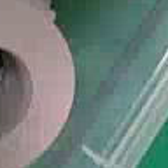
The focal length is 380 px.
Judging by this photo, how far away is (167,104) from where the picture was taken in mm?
206

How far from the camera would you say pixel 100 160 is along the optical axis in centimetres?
19.4

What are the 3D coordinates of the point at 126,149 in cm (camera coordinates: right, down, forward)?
(2.3, 3.5, 20.1)

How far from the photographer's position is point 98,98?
0.739 ft

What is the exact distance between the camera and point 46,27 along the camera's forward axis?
0.633 feet

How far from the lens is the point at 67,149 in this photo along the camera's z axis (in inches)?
8.55

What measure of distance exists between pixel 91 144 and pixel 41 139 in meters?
0.028

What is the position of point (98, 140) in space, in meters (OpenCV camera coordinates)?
(0.008, 0.030, 0.199)

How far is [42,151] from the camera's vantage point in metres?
0.209

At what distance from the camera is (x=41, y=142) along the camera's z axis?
8.13 inches

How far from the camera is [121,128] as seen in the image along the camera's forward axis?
0.637 ft

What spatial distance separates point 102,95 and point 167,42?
0.051 meters

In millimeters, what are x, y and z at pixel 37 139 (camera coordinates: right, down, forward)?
(-25, 30, 205)

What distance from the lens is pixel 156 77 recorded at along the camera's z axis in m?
0.195
